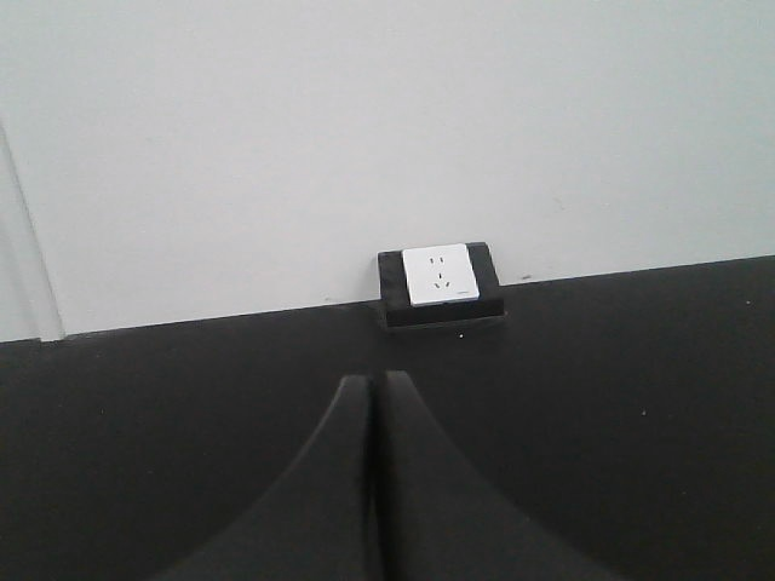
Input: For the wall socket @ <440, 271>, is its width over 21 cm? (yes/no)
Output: No
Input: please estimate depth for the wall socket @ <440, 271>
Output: 762 mm or so.
